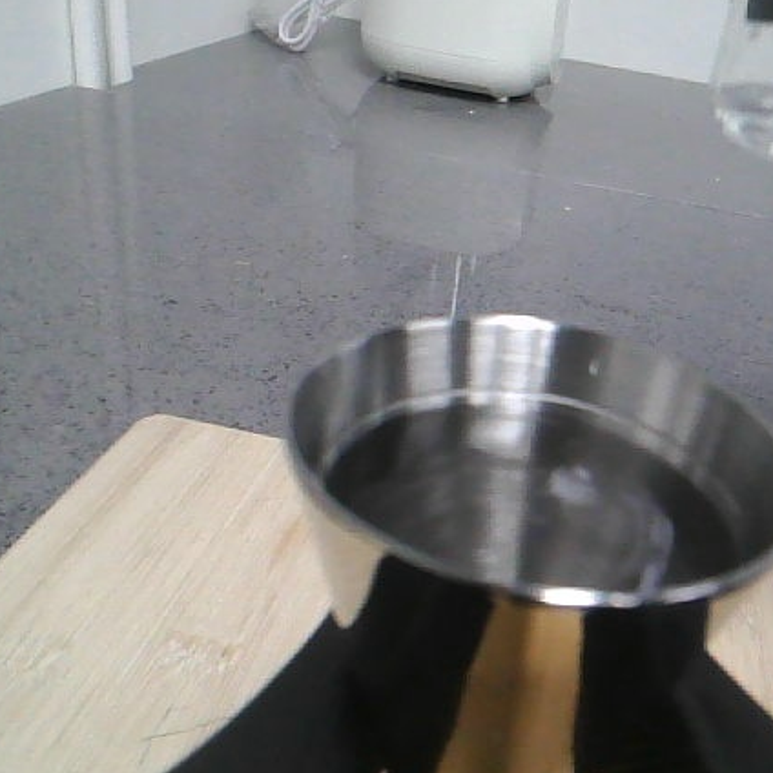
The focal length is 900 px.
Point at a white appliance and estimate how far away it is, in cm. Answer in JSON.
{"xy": [491, 42], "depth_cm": 89.3}
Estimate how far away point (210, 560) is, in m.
0.269
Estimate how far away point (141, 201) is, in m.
0.562
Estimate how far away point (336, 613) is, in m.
0.087
